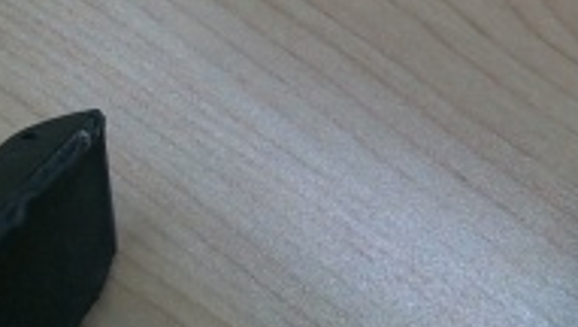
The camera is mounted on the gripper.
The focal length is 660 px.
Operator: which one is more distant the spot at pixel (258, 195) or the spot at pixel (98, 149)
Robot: The spot at pixel (258, 195).
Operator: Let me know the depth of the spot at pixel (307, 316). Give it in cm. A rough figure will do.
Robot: Around 10cm.
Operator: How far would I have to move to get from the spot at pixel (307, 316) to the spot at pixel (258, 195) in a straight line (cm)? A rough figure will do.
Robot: Around 2cm.
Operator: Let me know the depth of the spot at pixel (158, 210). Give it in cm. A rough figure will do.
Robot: Around 11cm.
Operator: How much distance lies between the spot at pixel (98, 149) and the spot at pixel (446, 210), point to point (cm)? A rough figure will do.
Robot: Around 5cm.
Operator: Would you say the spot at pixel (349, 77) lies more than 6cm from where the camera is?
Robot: Yes.
